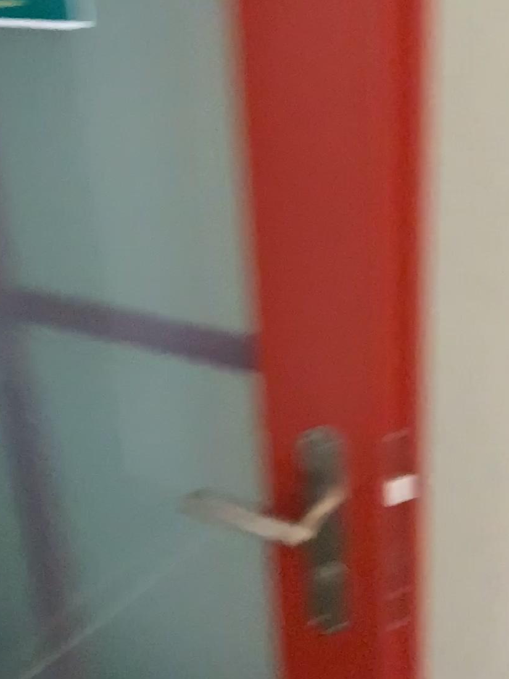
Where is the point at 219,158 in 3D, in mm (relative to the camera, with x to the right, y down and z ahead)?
(-43, -225, 1230)

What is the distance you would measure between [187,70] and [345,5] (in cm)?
54

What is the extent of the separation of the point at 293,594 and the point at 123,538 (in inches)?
11.1

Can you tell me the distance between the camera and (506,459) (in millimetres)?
1327

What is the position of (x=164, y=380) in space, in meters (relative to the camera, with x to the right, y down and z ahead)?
(-0.10, 0.05, 1.13)

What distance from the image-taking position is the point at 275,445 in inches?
35.1

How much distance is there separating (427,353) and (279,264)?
512 millimetres

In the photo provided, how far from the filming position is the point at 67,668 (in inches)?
55.2

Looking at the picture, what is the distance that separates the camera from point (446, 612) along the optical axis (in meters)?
1.48

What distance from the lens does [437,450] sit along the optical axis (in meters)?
1.35

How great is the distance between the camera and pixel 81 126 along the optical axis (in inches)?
54.3

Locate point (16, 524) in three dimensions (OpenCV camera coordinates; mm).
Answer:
(-302, 234, 1256)

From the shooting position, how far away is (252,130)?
79 cm

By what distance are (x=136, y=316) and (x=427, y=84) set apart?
403 mm

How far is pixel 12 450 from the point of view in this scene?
1187 mm

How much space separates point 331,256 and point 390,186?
77 millimetres

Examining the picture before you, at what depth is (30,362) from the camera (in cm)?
118
